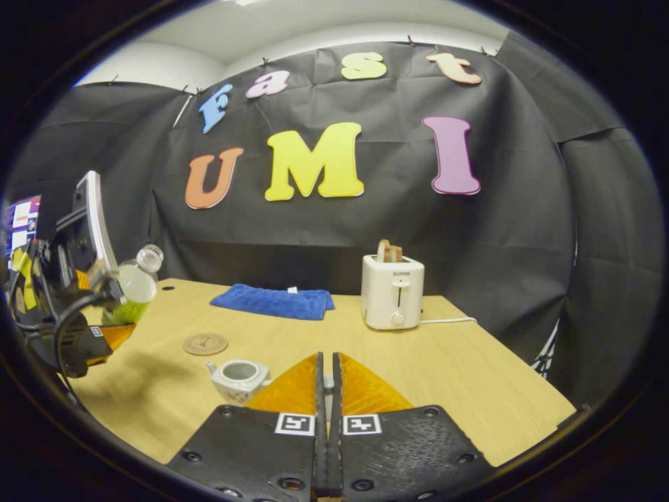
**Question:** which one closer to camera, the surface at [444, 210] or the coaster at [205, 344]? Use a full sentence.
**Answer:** For the surface at [444, 210] versus the coaster at [205, 344], closer to the camera is the coaster at [205, 344].

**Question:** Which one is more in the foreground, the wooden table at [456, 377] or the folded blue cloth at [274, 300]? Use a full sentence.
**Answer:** Of the wooden table at [456, 377] and the folded blue cloth at [274, 300], nearest the camera position is the wooden table.

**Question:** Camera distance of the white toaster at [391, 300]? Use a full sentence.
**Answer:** The z-distance from the camera to the white toaster at [391, 300] is 448 millimetres.

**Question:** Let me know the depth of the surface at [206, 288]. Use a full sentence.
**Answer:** Measured from the camera, the surface at [206, 288] is 751 millimetres away.

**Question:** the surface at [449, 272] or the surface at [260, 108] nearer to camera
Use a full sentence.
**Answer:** Between the surface at [449, 272] and the surface at [260, 108], the one closer to the camera is the surface at [449, 272].

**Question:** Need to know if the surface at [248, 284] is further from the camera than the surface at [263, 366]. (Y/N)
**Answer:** Y

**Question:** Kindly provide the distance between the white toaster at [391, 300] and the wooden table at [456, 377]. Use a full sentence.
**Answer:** The 3D distance between the white toaster at [391, 300] and the wooden table at [456, 377] comes to 233 millimetres.

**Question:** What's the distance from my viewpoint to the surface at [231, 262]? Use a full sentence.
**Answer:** Along the camera's viewing axis, the surface at [231, 262] is 809 millimetres out.

